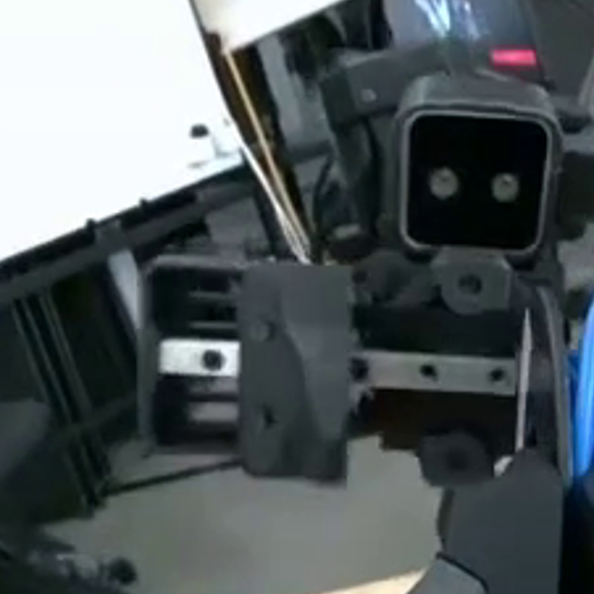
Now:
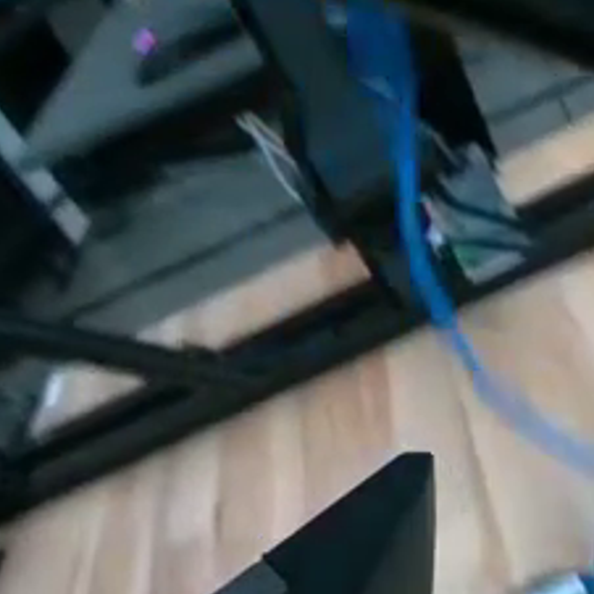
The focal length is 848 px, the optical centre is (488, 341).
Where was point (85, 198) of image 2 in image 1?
hidden
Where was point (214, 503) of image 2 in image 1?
out of view
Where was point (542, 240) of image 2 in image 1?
out of view
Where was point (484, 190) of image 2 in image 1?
hidden
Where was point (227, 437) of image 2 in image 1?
out of view
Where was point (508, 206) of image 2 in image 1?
out of view
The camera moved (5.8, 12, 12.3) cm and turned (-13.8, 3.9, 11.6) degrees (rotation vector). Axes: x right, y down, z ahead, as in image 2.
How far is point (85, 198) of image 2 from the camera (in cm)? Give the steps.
Match in image 1: hidden, so can't triangulate
Estimated depth ≈ 311.3 cm
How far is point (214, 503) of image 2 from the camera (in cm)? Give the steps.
Match in image 1: out of view, so can't triangulate
Estimated depth ≈ 54.5 cm
